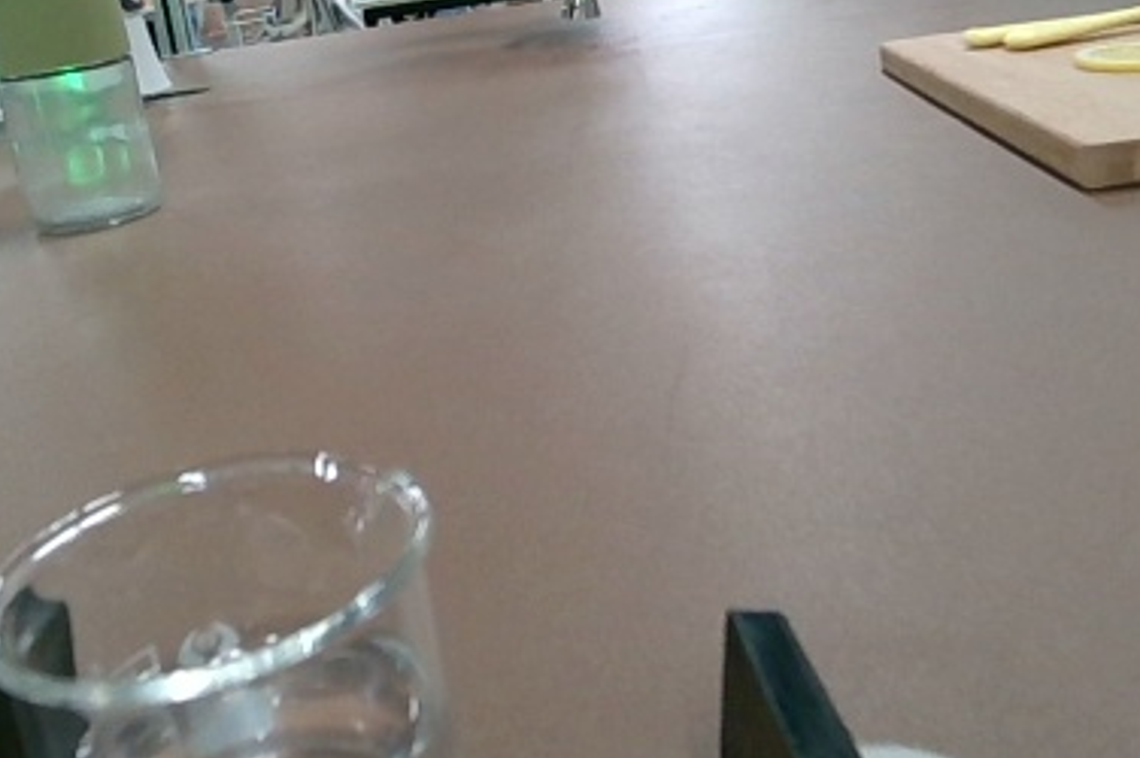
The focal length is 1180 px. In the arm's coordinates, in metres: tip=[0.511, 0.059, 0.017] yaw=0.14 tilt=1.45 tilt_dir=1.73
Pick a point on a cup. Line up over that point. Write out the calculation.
Cup: pixel (250, 741)
Where the gripper would land: (406, 635)
Error right in the image: about -0.011 m
Error up in the image: about -0.038 m
Image right, in the arm's axes = (cos(yaw), sin(yaw)) = (cos(0.14), sin(0.14)) = (0.990, 0.140)
Image up, in the arm's axes = (-sin(yaw), cos(yaw)) = (-0.140, 0.990)
Move = error right * image right + error up * image up = -0.011 * (0.990, 0.140) + (-0.038) * (-0.140, 0.990) = (-0.006, -0.039) m
Target = tip + move = (0.511, 0.059) + (-0.006, -0.039) = (0.505, 0.020) m
Length of the move = sqrt((-0.006)^2 + (-0.039)^2) = 0.039 m
Already lined up (within 0.02 m)? 0.039 >= 0.02, so no
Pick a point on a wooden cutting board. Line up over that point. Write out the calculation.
Wooden cutting board: pixel (1105, 128)
Where the gripper would land: (406, 635)
Error right in the image: about 0.240 m
Error up in the image: about 0.272 m
Image right, in the arm's axes = (cos(yaw), sin(yaw)) = (cos(0.14), sin(0.14)) = (0.990, 0.140)
Image up, in the arm's axes = (-sin(yaw), cos(yaw)) = (-0.140, 0.990)
Move = error right * image right + error up * image up = 0.240 * (0.990, 0.140) + 0.272 * (-0.140, 0.990) = (0.200, 0.303) m
Target = tip + move = (0.511, 0.059) + (0.200, 0.303) = (0.711, 0.362) m
Length of the move = sqrt(0.200^2 + 0.303^2) = 0.363 m
Already lined up (within 0.02 m)? 0.363 >= 0.02, so no
